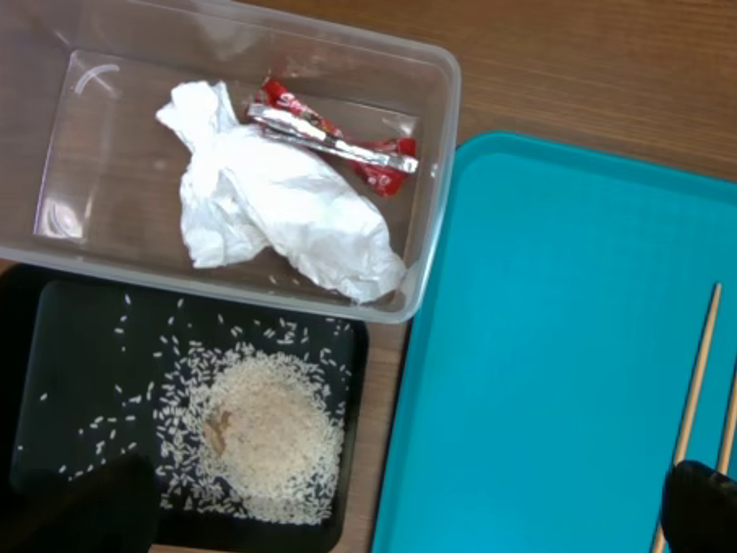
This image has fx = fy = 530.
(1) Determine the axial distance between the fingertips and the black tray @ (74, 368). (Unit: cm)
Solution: That'd be 26.9 cm.
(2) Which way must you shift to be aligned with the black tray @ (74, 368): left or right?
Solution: Left, judging by the image.
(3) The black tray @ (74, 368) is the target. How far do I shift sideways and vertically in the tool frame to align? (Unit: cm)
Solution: The gripper should go 26.5 cm to the left and 15.9 cm down.
